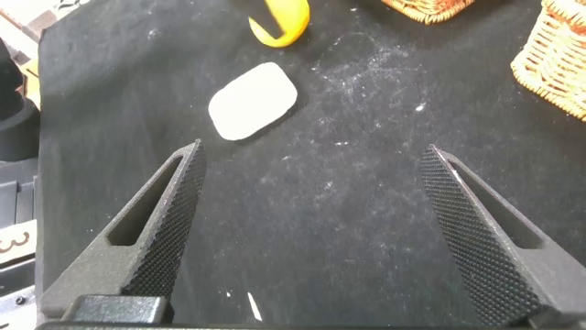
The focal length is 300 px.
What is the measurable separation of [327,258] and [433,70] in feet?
0.633

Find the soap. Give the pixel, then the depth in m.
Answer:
(254,101), 0.302 m

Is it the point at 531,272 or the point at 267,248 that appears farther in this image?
the point at 267,248

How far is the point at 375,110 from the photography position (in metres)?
0.267

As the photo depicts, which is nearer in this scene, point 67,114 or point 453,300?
point 453,300

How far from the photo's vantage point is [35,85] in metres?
0.501

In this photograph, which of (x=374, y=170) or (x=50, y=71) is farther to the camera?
(x=50, y=71)

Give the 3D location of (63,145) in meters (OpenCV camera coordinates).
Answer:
(-0.303, -0.030, 0.393)

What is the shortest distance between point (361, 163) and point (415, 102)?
7.4 centimetres

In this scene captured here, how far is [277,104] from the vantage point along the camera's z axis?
29.3cm

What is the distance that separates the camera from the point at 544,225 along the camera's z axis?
7.39 inches

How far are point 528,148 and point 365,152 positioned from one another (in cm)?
11.5

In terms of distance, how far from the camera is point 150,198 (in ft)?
0.316

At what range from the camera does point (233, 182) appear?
0.911ft

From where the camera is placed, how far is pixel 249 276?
0.760 feet

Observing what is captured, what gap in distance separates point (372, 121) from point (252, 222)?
13.6cm

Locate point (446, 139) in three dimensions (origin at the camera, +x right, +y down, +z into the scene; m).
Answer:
(0.123, -0.022, 0.234)

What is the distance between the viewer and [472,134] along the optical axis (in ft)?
0.754
